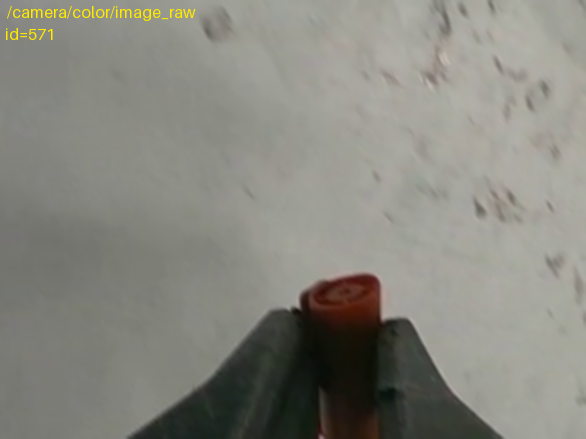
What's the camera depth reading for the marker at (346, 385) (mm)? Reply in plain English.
Its depth is about 144 mm.
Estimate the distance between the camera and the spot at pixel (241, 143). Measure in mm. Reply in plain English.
The camera is 203 mm from the spot at pixel (241, 143).
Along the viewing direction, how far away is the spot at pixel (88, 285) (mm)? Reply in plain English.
The depth is 195 mm.
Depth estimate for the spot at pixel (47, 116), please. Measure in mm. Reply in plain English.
Looks like 180 mm.
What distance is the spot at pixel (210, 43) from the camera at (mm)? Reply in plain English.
Depth: 192 mm.
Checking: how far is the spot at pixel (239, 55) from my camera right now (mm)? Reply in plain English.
The camera is 196 mm from the spot at pixel (239, 55).
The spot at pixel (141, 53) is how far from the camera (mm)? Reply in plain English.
Its depth is about 185 mm.
